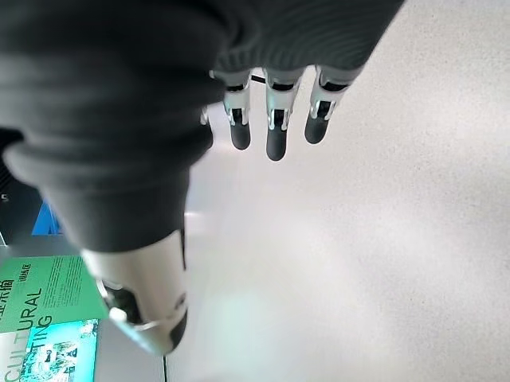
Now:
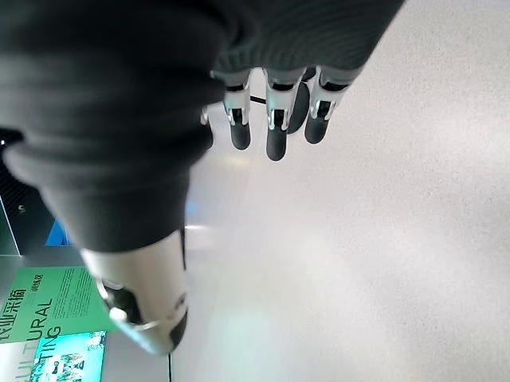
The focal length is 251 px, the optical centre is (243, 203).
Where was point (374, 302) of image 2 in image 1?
[365, 290]
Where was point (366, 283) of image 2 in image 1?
[358, 273]
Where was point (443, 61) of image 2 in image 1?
[442, 50]
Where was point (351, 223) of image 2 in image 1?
[345, 213]
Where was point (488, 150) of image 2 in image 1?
[483, 142]
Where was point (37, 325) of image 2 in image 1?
[27, 314]
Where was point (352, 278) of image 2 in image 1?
[345, 268]
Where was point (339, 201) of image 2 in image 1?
[333, 192]
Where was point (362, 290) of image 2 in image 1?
[355, 279]
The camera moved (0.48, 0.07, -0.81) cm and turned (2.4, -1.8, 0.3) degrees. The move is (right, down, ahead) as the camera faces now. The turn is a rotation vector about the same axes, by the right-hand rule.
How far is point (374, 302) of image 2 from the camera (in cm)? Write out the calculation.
Match in image 1: (365, 290)
Lens distortion: small
Corrected for the turn = (365, 290) rotated by (-2.4, 1.8, -0.3) degrees = (377, 303)
Disparity in x = 377 − 374 = 3 px, too small to triangulate
Estimated depth ≈ 56.9 cm
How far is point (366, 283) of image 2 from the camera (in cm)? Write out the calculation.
Match in image 1: (358, 273)
Lens distortion: small
Corrected for the turn = (358, 273) rotated by (-2.4, 1.8, -0.3) degrees = (370, 285)
Disparity in x = 370 − 366 = 4 px, too small to triangulate
Estimated depth ≈ 58.9 cm
